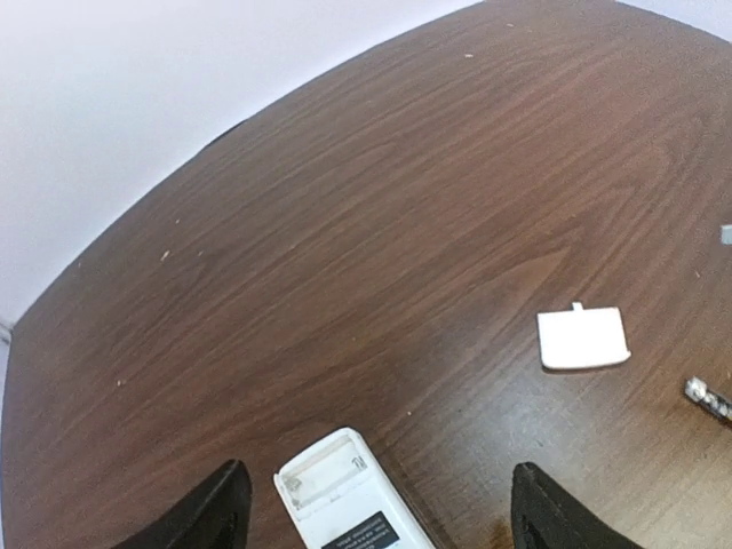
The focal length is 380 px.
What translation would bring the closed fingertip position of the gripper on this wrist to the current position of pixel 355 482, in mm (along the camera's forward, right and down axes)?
(80, -11, 44)

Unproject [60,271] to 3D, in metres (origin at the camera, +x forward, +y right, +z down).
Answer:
(0.482, -0.513, -0.023)

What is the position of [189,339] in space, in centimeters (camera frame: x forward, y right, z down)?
(28.5, -15.0, 4.3)

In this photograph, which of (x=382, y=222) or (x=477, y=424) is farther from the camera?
(x=382, y=222)

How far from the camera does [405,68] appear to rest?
0.426 metres

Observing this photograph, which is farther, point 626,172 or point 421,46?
point 421,46

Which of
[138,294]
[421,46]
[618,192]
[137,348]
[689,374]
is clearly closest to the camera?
[689,374]

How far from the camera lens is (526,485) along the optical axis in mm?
82

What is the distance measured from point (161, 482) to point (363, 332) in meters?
0.182

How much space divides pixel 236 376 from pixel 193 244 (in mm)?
170

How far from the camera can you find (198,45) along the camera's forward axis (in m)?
0.409

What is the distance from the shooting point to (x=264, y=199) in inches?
13.86

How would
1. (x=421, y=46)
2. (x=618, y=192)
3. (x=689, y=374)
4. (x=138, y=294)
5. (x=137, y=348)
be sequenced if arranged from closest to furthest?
1. (x=689, y=374)
2. (x=618, y=192)
3. (x=137, y=348)
4. (x=138, y=294)
5. (x=421, y=46)

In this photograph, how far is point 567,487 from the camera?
153mm

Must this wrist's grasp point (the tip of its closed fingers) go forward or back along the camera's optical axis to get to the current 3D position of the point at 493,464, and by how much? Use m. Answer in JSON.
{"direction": "forward", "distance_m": 0.079}

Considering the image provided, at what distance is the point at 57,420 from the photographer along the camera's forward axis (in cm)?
28.9

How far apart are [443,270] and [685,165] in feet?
0.723

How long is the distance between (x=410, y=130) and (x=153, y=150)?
0.376 meters

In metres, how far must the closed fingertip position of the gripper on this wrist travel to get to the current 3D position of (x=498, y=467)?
0.105

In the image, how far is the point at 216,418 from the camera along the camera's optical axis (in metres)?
0.237

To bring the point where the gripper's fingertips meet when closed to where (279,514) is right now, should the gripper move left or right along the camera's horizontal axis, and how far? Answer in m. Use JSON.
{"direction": "left", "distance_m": 0.056}

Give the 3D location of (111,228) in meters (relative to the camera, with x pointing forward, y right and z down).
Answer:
(0.460, -0.379, -0.082)

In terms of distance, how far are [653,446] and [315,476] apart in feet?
0.574

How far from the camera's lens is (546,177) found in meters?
0.262

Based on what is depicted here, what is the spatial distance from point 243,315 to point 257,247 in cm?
6.6

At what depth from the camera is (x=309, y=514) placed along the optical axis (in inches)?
6.65

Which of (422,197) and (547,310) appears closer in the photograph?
(547,310)
